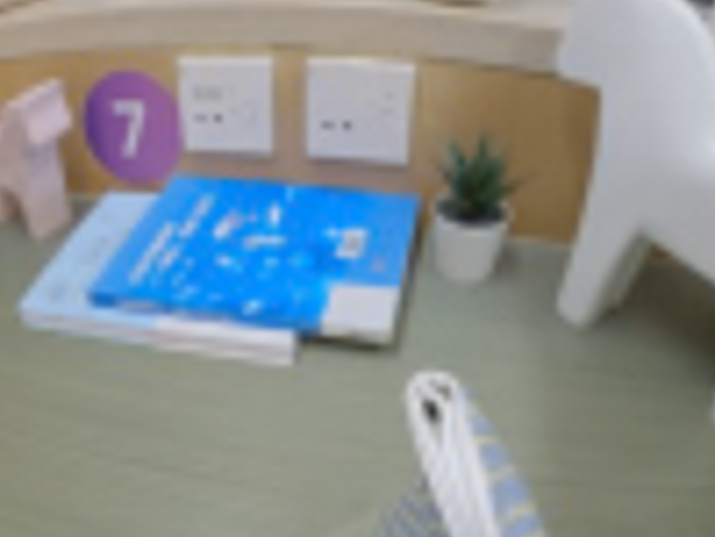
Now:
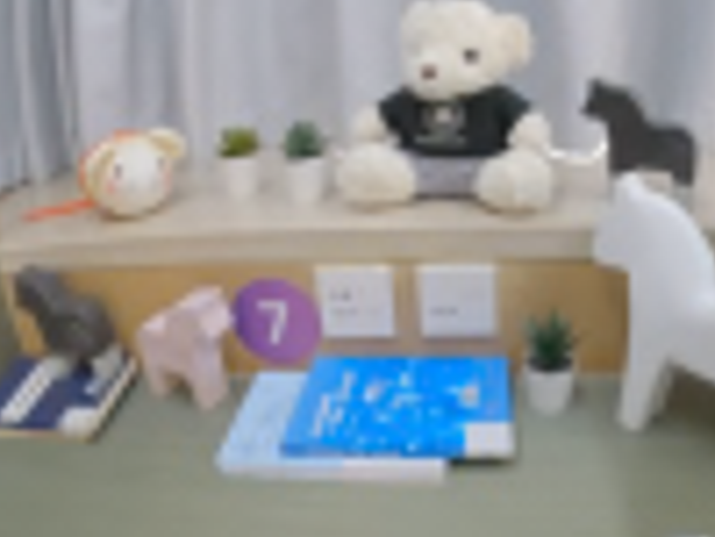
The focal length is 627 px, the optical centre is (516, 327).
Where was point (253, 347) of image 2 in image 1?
[105, 160]
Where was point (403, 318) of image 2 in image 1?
[285, 130]
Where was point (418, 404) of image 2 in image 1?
[277, 250]
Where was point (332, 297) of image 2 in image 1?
[196, 96]
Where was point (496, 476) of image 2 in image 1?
[365, 365]
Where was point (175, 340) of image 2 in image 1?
[5, 148]
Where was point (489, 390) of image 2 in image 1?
[382, 241]
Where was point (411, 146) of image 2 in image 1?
out of view
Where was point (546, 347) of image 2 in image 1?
[470, 188]
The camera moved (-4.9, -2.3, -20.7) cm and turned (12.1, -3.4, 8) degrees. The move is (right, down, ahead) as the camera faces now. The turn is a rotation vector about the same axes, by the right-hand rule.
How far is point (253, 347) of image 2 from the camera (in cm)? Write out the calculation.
In image 1: (105, 160)
Lens distortion: too large to triangulate
Estimated depth ≈ 74.3 cm
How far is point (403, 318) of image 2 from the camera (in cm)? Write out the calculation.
In image 1: (285, 130)
Lens distortion: too large to triangulate
Estimated depth ≈ 73.0 cm
